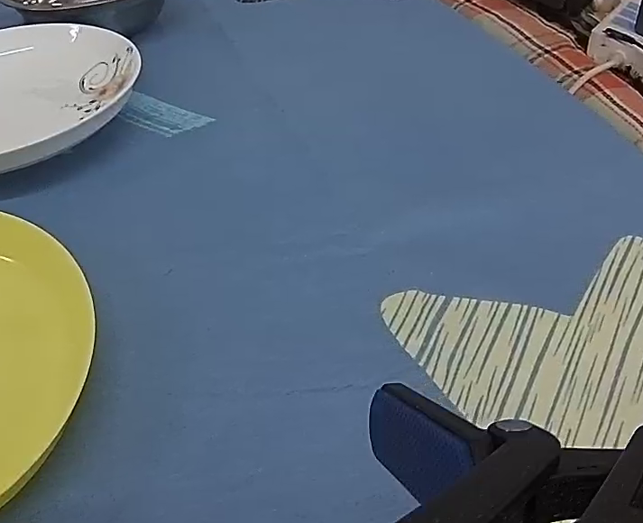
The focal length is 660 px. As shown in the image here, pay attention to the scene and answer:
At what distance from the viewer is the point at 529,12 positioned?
76.8 cm

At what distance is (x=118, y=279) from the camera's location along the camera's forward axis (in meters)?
0.278

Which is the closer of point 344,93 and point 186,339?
point 186,339

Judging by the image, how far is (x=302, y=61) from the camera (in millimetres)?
447

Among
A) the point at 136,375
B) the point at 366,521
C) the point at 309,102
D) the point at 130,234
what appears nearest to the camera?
the point at 366,521

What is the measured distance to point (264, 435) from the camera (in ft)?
0.739

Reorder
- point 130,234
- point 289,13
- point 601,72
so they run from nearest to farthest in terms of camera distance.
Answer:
point 130,234 < point 289,13 < point 601,72

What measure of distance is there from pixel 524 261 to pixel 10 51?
357 millimetres

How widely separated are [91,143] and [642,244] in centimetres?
30.2

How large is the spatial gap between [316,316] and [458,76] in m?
0.240

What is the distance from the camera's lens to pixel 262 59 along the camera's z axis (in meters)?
0.448

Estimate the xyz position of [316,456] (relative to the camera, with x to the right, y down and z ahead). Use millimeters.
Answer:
(0, 65, 220)

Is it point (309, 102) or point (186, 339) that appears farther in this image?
point (309, 102)

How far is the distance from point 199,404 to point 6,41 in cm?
32.4

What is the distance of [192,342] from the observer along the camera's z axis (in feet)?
0.836

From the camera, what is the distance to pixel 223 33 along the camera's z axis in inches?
19.15

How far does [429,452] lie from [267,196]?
0.226 meters

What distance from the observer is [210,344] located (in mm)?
254

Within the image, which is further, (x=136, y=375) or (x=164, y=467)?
(x=136, y=375)

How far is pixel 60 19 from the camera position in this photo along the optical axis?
0.422 meters

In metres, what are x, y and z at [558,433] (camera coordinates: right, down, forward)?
(0.089, 0.062, 0.230)

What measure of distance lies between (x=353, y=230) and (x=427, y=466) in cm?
20.0

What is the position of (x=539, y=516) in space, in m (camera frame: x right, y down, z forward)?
(0.033, 0.036, 0.089)
